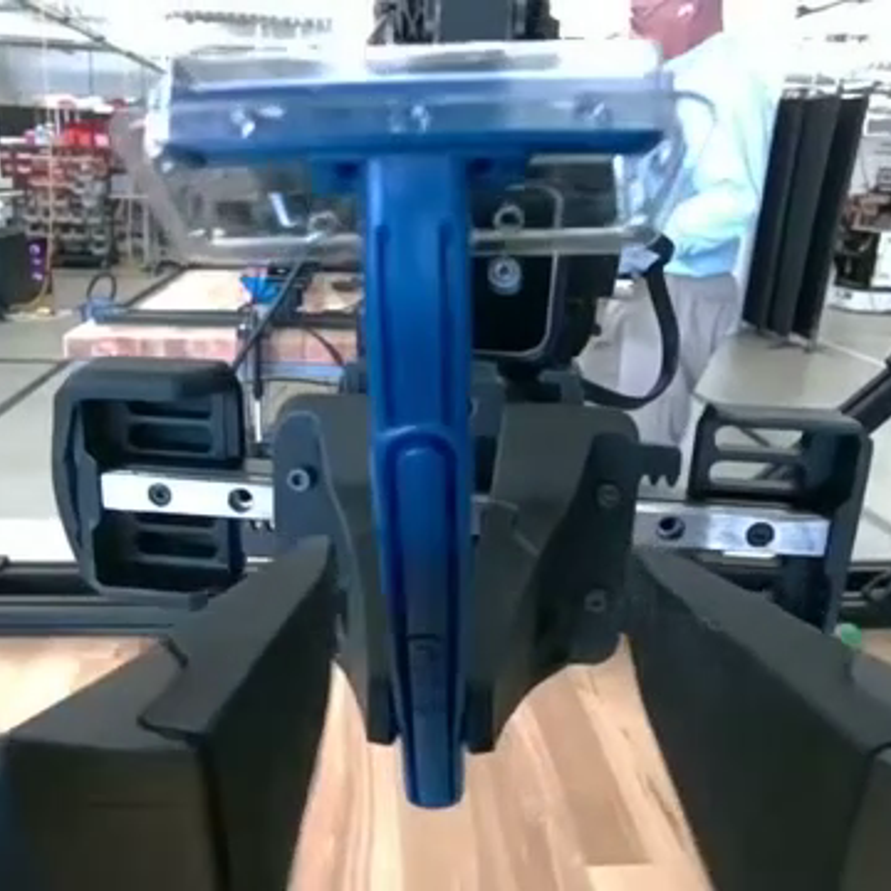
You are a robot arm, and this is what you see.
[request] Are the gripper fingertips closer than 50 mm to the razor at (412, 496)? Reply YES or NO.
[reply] YES
